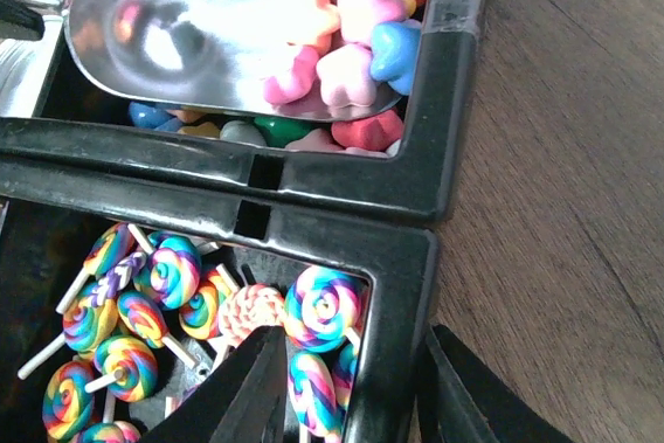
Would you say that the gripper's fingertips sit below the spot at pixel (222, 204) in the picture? Yes
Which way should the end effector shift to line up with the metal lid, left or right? Left
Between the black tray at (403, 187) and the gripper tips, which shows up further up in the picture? The black tray at (403, 187)
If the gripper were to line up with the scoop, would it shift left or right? Left
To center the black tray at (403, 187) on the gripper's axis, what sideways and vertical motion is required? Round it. Right 1 cm and up 4 cm
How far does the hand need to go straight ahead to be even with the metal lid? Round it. Approx. 17 cm
